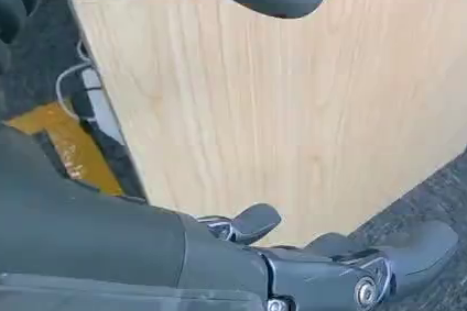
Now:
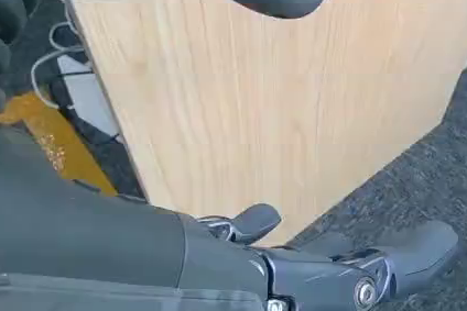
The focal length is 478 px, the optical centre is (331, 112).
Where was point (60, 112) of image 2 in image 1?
[81, 123]
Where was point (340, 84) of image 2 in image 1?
[362, 114]
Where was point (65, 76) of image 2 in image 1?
[89, 90]
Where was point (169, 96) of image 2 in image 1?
[183, 127]
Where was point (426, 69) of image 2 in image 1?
[452, 99]
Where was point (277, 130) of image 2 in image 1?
[294, 160]
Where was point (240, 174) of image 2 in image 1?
[255, 203]
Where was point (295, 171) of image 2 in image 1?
[312, 200]
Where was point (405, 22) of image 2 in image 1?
[432, 53]
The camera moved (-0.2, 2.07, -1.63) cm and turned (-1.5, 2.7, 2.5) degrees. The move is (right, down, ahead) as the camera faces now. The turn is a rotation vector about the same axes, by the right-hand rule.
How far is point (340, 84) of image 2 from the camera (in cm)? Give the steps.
Same point in image 1: (362, 114)
Lens distortion: small
With the camera's turn undone = (362, 114) rotated by (1.5, -2.7, -2.5) degrees = (339, 101)
Parallax in y = 101 − 84 = 17 px
Pixels from centre = 101 − 112 = -11 px
Depth = (focal length × move down − pixels from centre × move ahead) ÷ parallax = (478 × 2.07 − (-11) × (-1.63)) ÷ 17 = (989.46 − 17.93) ÷ 17 = 971.53 ÷ 17 = 57.1 cm
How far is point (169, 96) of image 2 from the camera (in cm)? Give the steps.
Same point in image 1: (183, 127)
Lens distortion: small
With the camera's turn undone = (183, 127) rotated by (1.5, -2.7, -2.5) degrees = (159, 122)
Parallax in y = 122 − 96 = 26 px
Pixels from centre = 122 − 112 = 10 px
Depth = (focal length × move down − pixels from centre × move ahead) ÷ parallax = (478 × 2.07 − 10 × (-1.63)) ÷ 26 = (989.46 − (-16.3)) ÷ 26 = 1005.76 ÷ 26 = 38.7 cm
